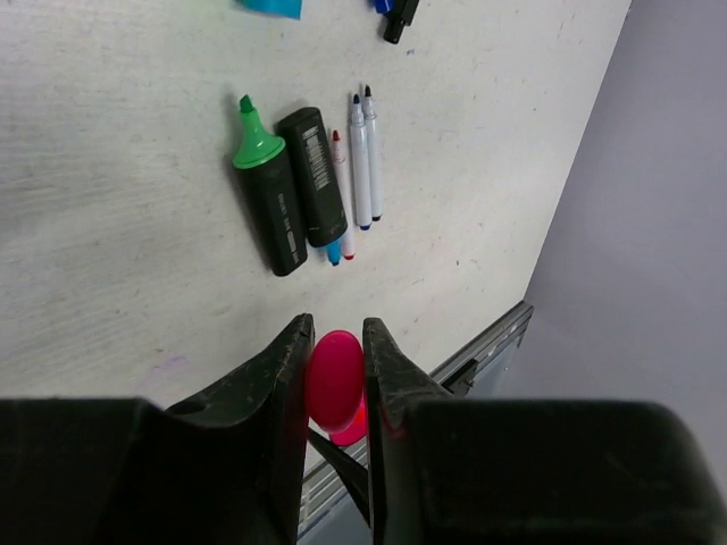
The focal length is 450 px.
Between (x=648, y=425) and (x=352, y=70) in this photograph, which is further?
(x=352, y=70)

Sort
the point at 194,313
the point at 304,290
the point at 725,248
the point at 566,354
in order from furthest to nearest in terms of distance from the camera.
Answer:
the point at 566,354 → the point at 725,248 → the point at 304,290 → the point at 194,313

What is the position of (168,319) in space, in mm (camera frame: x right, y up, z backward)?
(-90, -21, -215)

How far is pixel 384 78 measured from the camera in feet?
0.840

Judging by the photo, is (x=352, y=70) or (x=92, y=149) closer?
(x=92, y=149)

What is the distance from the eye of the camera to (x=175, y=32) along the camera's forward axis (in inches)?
6.37

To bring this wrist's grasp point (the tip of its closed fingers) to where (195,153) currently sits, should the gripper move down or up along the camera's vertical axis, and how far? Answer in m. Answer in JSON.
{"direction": "up", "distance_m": 0.069}

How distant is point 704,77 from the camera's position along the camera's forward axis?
20.22 inches

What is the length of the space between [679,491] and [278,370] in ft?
0.252

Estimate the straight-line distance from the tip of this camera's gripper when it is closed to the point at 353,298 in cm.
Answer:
18.5

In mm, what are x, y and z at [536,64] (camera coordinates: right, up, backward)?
(162, 190, -394)

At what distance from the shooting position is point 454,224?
0.409 m

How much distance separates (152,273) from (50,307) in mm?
41

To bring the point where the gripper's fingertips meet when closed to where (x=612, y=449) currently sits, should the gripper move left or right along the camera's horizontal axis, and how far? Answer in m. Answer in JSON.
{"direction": "right", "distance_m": 0.024}

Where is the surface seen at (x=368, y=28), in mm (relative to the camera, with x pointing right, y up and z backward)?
(7, 129, -231)

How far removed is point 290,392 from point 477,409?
5.6 cm

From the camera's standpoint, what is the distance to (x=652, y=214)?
595 mm

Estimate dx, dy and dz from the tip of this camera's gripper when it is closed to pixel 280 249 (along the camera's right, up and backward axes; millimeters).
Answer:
(-34, 31, -85)

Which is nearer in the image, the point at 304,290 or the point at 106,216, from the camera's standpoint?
the point at 106,216

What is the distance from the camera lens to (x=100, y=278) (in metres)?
0.181

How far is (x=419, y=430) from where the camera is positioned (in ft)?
0.109

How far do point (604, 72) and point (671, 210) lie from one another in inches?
7.91

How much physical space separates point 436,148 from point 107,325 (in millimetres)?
246

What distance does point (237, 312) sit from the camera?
24.9 cm

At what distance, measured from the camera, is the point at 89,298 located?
181 mm

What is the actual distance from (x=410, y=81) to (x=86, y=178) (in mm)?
194

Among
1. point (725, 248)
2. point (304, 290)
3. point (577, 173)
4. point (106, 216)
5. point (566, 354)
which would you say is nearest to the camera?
point (106, 216)
